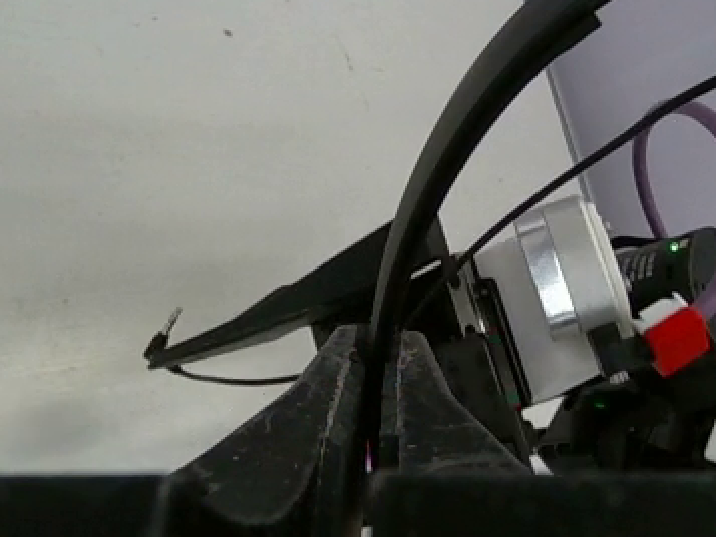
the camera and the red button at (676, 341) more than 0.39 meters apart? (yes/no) no
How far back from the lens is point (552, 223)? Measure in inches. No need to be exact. 10 inches, roughly.
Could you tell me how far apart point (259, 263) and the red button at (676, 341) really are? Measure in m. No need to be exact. 0.33 meters or so.
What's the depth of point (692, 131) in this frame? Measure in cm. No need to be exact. It's about 78 centimeters away.
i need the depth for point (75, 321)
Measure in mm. Looks like 462 millimeters.
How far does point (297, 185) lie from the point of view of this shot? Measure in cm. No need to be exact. It's roughly 59 centimeters from the lens.
